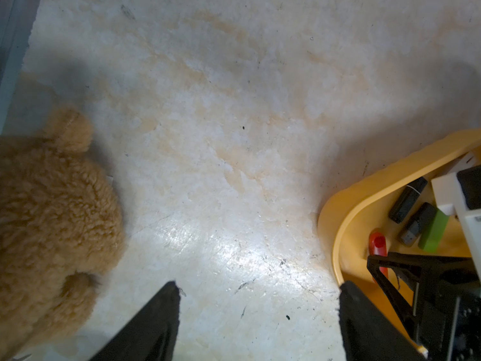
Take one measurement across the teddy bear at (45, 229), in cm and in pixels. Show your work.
True size ≈ 15.6 cm
Edges: (45, 124), (45, 341)
Size in pixels = 341 − 124 = 217 px
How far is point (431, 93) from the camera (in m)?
0.24
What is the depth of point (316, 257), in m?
0.25
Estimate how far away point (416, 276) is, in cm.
18.4
